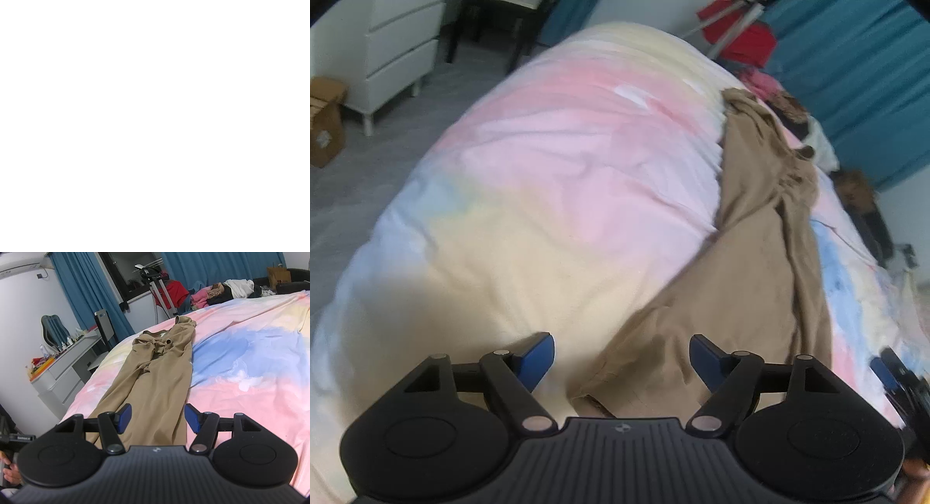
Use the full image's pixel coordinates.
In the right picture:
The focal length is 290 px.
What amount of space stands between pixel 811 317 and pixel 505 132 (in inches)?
15.16

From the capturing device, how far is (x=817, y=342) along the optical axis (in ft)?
1.017

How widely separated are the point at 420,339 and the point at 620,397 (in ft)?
0.392

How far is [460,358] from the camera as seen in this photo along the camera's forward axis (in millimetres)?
137

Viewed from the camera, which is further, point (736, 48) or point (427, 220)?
point (736, 48)

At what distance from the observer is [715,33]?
3.320 ft

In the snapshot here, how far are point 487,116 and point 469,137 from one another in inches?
1.25

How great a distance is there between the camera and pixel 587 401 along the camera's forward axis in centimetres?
16.1

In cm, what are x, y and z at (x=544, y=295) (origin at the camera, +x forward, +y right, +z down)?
(17.4, -4.7, 1.5)

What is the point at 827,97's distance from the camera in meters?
1.296

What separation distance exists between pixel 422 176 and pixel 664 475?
22.6 cm

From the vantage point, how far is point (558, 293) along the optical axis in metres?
0.178

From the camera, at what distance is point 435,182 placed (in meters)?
0.167

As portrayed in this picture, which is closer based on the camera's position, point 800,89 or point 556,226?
point 556,226

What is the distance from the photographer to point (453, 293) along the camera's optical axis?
0.487ft

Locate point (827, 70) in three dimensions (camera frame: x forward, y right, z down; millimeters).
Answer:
(1135, 1282, -1237)

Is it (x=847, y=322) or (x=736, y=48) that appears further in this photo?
(x=736, y=48)

